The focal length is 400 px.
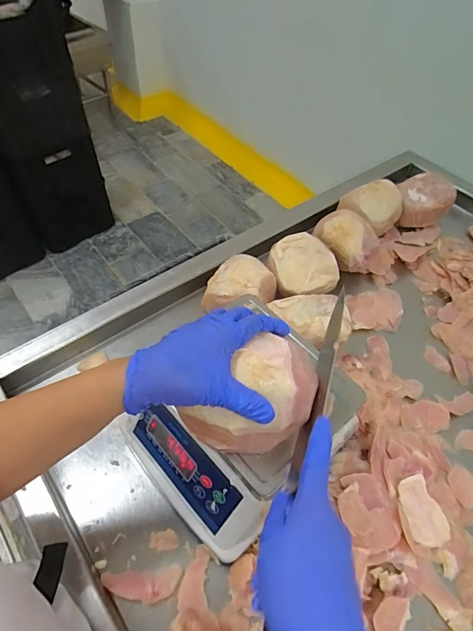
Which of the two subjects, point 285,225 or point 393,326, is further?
point 285,225

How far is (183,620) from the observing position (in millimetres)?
430

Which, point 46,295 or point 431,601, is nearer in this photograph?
point 431,601

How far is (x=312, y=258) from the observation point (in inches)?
27.79

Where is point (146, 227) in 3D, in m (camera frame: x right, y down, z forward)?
(-0.460, -0.448, 2.026)

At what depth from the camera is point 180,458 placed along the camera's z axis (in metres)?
0.482

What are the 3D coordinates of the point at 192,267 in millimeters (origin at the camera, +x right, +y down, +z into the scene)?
(-79, -85, 710)

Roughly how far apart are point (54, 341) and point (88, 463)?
19.0cm

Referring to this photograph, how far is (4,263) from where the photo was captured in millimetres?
1740

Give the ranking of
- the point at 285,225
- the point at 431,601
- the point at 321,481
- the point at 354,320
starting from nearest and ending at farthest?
the point at 321,481, the point at 431,601, the point at 354,320, the point at 285,225

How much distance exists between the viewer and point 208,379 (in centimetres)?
34.0

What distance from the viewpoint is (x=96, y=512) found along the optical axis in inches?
19.95

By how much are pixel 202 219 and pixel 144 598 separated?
1811 mm

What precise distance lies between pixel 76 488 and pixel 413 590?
0.434 meters

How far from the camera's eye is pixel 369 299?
2.430 ft

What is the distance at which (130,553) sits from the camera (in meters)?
0.481

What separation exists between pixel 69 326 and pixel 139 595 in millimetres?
378

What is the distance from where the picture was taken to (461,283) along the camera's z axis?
74.2 centimetres

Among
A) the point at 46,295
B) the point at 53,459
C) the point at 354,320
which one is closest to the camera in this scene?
the point at 53,459

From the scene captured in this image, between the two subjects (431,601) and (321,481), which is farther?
(431,601)

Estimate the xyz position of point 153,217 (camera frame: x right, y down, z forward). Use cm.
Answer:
(-43.0, -50.7, 206.2)

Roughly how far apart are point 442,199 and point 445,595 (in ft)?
2.294

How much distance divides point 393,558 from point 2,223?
5.786 feet
